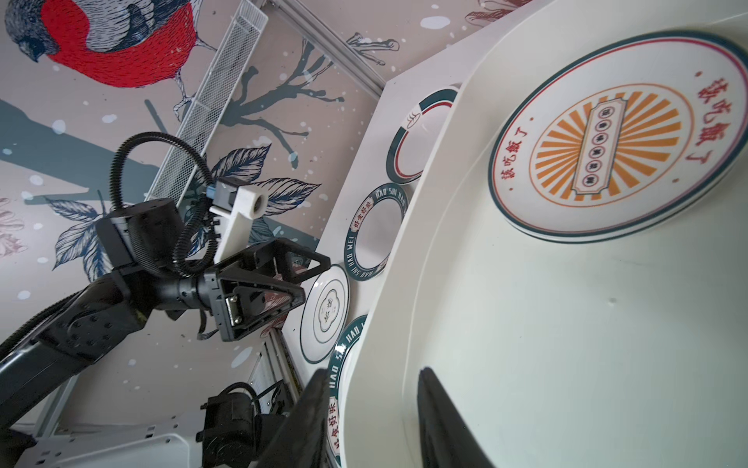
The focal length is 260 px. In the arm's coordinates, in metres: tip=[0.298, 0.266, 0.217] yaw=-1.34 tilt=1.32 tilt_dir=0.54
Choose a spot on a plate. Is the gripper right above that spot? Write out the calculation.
Plate: at (621, 140)
Going straight down, the gripper lands at: (575, 422)
Error right in the image ≈ 0.126 m
Error up in the image ≈ 0.172 m
Image right, in the arm's axes = (cos(yaw), sin(yaw)) = (cos(-1.34), sin(-1.34)) = (0.229, -0.973)
Image up, in the arm's axes = (-sin(yaw), cos(yaw)) = (0.973, 0.229)
Move = error right × image right + error up × image up = 0.126 × (0.229, -0.973) + 0.172 × (0.973, 0.229) = (0.196, -0.083) m
Goal = tip + move = (0.298, 0.266) + (0.196, -0.083) = (0.494, 0.183) m
Distance to move = √(0.196² + (-0.083)²) = 0.213 m
Lined up (within 0.02 m)? 0.213 ≥ 0.02, so no
